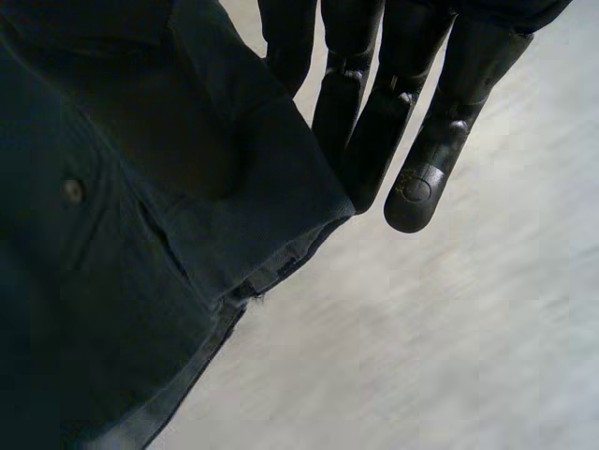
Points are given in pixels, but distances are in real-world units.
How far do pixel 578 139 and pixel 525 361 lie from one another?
38.4 cm

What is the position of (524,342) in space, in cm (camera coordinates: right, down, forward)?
(34.9, 18.4, 55.8)

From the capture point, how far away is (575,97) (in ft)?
2.10

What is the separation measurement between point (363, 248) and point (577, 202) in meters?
0.36

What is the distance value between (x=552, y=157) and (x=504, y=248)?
18.6 cm

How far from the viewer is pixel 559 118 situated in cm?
63.4

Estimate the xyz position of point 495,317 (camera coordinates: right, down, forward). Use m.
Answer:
(0.309, 0.148, 0.567)

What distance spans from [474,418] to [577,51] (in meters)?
0.65

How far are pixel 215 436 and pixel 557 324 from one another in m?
0.53

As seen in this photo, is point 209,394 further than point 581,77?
No

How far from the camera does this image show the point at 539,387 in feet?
1.78

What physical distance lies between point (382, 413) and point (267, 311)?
0.723 ft

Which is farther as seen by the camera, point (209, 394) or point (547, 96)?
point (547, 96)

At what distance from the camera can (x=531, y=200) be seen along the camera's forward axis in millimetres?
608

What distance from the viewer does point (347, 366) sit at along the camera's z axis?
1.772ft

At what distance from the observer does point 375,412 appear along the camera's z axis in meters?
0.53

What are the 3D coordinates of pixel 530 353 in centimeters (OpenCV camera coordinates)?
(35.5, 20.0, 55.3)

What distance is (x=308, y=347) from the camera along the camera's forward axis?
21.42 inches

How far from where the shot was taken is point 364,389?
0.53 metres

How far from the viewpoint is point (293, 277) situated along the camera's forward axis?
570 millimetres
